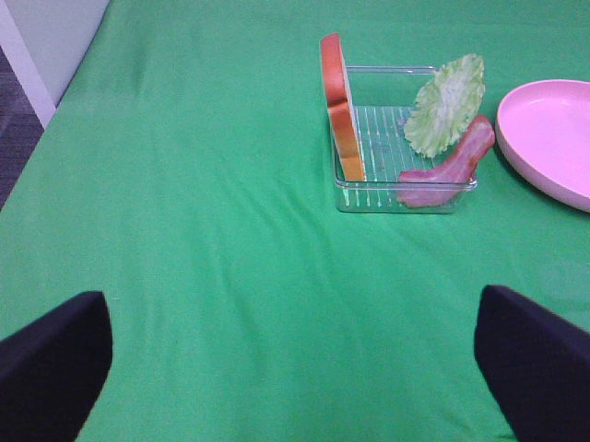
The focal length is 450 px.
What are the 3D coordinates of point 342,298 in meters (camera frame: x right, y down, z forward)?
(0.044, 0.087, 0.403)

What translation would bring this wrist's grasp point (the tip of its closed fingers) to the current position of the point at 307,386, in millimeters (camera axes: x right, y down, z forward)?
(11, 112, 234)

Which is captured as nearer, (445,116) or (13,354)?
(13,354)

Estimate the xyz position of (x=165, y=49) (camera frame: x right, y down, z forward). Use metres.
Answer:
(-0.182, -0.216, 0.652)

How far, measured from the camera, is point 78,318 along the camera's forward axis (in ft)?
0.337

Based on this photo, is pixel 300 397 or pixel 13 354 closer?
pixel 13 354

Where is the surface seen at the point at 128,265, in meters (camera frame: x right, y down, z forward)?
(-0.152, 0.060, 0.421)

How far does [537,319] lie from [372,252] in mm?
339

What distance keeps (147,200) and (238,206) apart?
0.095 meters

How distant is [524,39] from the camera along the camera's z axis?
2.241 feet

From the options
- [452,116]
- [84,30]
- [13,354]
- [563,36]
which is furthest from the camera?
[563,36]

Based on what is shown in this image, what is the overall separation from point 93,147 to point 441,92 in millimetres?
399

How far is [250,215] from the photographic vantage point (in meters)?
0.461

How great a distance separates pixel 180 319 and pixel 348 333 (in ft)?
0.470

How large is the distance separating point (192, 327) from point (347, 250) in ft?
0.517

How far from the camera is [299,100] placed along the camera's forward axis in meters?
0.582

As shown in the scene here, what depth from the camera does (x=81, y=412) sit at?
0.343 ft

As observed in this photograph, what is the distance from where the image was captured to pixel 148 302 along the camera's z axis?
39.8 cm

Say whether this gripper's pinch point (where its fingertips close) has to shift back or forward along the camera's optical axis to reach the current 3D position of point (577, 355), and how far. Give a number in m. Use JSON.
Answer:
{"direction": "back", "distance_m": 0.037}

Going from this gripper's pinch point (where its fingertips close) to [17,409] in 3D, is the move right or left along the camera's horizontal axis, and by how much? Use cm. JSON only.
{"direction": "left", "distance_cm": 4.9}

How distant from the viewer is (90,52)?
2.105 feet

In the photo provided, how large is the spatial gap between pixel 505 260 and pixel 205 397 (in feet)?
0.969

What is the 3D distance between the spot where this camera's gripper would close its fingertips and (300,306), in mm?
284

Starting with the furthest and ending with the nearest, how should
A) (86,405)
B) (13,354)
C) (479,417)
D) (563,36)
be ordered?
(563,36), (479,417), (86,405), (13,354)

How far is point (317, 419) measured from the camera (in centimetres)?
34.0

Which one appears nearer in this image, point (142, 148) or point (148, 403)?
point (148, 403)

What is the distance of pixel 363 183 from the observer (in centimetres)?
43.1
